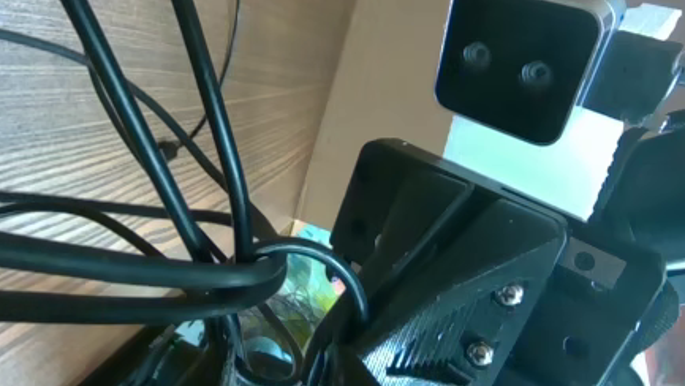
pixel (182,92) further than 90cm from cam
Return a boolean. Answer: false
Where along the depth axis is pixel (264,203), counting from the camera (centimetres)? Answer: ~75.3cm
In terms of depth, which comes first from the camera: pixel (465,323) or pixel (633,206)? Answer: pixel (465,323)
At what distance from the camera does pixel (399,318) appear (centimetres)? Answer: ~11.8cm
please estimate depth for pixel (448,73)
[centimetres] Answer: ~16.2cm
